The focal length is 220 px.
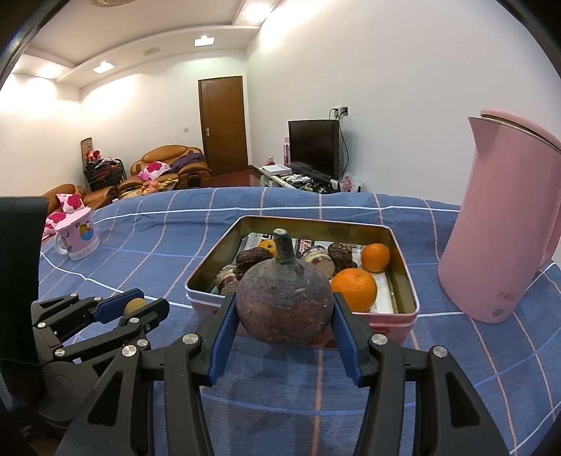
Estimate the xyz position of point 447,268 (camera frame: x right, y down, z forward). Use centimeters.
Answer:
(20.3, 3.4, 20.7)

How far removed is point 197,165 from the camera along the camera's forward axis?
9.916 feet

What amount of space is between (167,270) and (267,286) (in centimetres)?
23.6

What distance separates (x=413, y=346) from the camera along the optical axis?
0.501 ft

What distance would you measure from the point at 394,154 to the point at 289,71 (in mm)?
1779

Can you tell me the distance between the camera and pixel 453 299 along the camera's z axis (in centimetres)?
18.7

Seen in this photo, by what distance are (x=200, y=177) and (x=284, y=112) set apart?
1.612 m

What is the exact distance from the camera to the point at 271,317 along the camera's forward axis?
9.0cm

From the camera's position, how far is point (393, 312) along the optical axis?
0.622ft

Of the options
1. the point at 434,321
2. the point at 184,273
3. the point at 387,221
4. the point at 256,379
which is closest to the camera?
the point at 256,379

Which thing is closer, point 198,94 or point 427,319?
point 427,319

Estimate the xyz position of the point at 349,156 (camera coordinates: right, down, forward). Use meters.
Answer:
(0.507, -0.643, 1.494)

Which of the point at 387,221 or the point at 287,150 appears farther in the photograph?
the point at 287,150

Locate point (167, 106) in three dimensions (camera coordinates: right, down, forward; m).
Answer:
(-2.250, -2.610, 3.129)

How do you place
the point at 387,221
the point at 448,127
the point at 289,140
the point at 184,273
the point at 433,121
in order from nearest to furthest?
the point at 184,273
the point at 387,221
the point at 448,127
the point at 433,121
the point at 289,140

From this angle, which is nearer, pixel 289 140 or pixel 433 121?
pixel 433 121

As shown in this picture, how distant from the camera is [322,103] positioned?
1.603 metres

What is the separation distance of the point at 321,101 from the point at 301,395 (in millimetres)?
2045

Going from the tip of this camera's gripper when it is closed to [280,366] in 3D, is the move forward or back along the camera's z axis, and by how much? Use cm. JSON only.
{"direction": "forward", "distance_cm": 2.6}

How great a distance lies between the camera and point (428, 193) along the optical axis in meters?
0.941

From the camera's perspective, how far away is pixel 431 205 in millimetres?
287

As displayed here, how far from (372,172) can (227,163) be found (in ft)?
11.711

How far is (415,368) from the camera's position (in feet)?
0.195

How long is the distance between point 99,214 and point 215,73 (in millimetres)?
4370

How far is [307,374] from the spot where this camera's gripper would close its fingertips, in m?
0.074

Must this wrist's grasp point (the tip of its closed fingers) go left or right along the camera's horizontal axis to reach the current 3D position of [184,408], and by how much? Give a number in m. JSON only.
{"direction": "left", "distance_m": 0.028}

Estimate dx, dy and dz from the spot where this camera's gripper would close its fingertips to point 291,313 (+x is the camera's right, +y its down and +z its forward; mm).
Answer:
(3, -5, -40)
